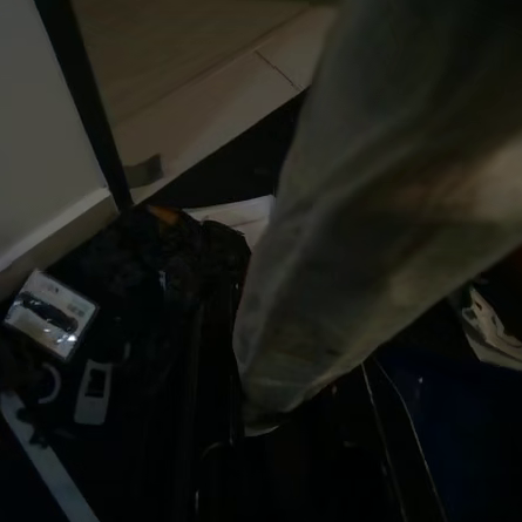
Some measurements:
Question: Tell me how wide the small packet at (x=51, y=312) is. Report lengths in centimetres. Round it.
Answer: About 12 centimetres.

